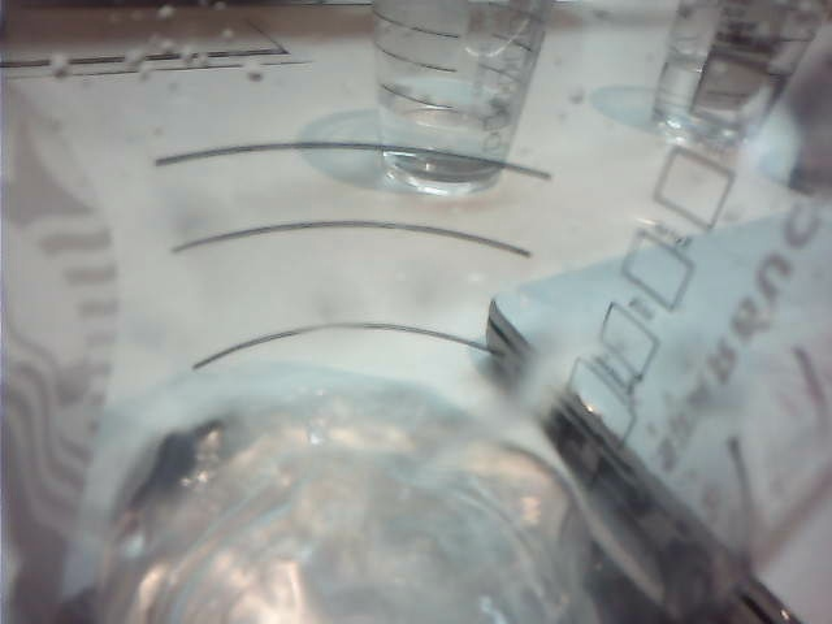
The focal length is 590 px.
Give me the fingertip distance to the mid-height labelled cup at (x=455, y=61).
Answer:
19.4 cm
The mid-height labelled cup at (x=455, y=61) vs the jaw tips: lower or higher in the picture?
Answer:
higher
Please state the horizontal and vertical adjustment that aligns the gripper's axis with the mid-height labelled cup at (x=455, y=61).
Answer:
right 1.9 cm, up 5.3 cm
